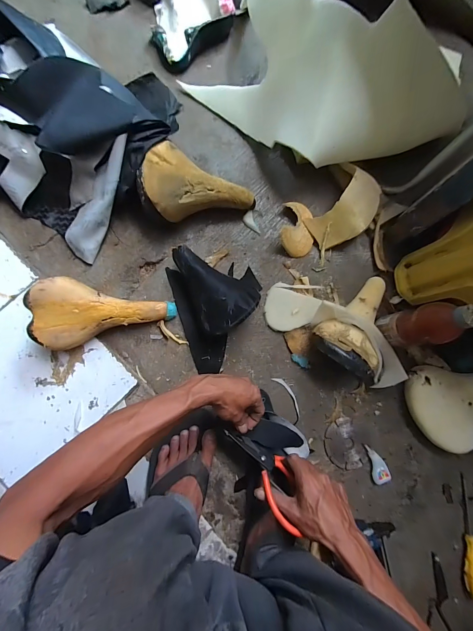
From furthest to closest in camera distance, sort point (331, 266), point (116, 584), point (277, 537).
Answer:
point (331, 266), point (277, 537), point (116, 584)

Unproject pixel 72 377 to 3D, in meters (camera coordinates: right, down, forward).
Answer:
(-0.325, 0.123, 0.559)

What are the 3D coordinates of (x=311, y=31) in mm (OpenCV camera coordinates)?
(140, -526, 522)

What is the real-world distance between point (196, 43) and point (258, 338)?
0.69m

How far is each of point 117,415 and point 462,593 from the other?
2.471ft

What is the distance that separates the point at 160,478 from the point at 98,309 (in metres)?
0.33

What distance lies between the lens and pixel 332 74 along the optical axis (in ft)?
1.68

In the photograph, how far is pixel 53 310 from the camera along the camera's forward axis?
1.643 feet

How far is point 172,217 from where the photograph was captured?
0.56m

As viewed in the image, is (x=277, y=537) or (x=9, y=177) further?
(x=9, y=177)

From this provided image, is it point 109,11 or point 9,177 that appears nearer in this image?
point 9,177

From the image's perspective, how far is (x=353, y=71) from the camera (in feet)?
1.67

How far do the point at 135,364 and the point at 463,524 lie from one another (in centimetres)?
75.2

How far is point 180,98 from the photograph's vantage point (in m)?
0.66

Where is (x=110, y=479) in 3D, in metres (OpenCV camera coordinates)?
(-0.146, 0.189, 0.325)

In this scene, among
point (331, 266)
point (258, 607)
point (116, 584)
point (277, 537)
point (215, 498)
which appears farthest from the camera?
point (331, 266)

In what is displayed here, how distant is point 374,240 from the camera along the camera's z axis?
2.087 feet

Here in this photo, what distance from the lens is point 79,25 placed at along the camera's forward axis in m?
0.67

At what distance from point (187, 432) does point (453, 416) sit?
52.5 cm

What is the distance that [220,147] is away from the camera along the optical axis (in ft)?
2.13

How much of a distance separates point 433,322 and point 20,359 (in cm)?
74.9

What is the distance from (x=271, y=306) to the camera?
606mm

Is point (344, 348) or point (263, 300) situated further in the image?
point (263, 300)
